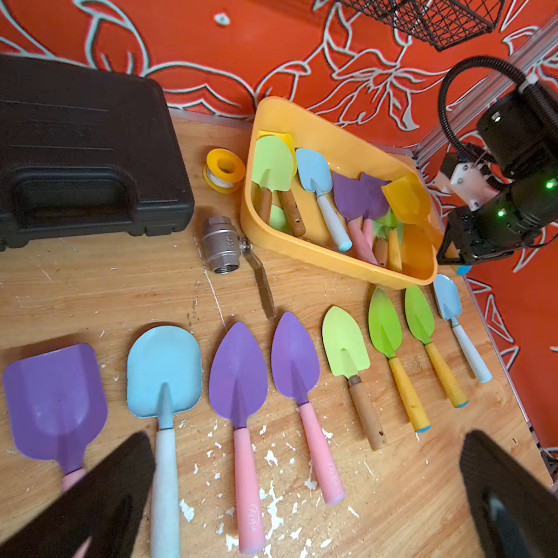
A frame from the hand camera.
The left/right gap between the gripper fingers and the purple shovel located at (239, 376) measures 7.9 cm to the left.
Depth-wise, along the approach, the purple shovel located at (239, 376) lies in front of the fingers by 22.1 cm.
Seen from the gripper's frame, the fingertips reach the yellow tape roll located at (223, 173) by moving 11.8 cm to the left, 0.0 cm up and 40.2 cm forward.
Counting only the direction the gripper points, the black case located at (37, 148) is ahead of the jaw tips by 26.1 cm.
Relative to the end effector, the black case located at (37, 148) falls on the left.
